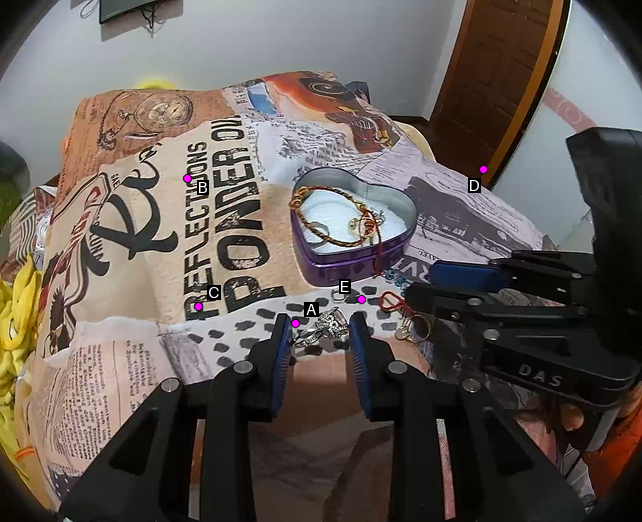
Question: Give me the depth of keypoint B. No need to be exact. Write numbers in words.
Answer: Two hundred fifteen millimetres

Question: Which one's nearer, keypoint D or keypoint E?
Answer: Keypoint E

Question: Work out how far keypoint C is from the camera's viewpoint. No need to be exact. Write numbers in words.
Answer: One hundred forty-five millimetres

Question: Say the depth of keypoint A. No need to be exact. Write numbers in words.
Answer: One hundred fifty-one millimetres

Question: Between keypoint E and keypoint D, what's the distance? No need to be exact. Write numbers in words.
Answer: One thousand nine hundred twenty-six millimetres

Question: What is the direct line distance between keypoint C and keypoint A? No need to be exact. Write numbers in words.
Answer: Sixty-five millimetres

